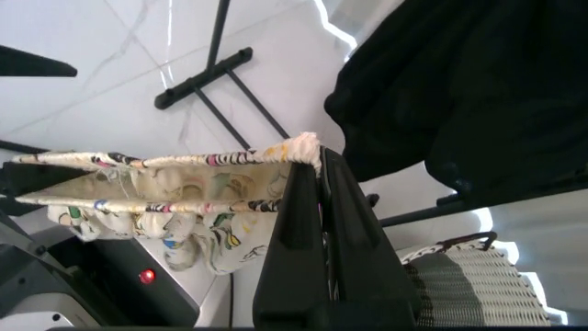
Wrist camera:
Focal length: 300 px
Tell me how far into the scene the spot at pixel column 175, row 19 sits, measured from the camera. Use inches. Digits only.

40.9

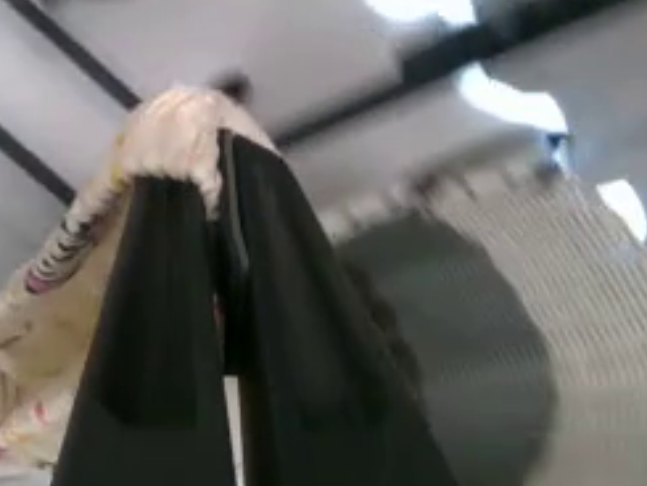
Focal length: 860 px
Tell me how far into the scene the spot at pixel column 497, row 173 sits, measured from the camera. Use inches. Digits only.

25.7

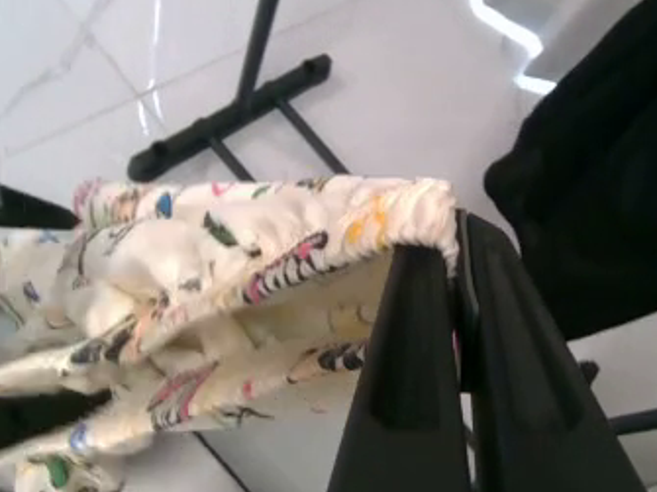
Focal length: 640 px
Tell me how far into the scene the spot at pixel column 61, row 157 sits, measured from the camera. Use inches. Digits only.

38.4

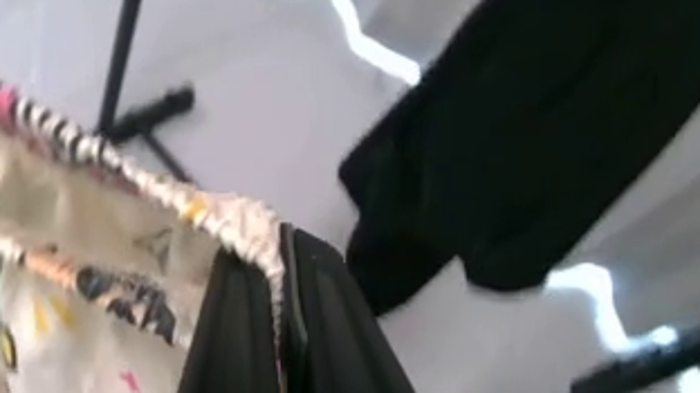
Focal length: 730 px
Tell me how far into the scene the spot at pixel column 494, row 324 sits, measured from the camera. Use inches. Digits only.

52.0

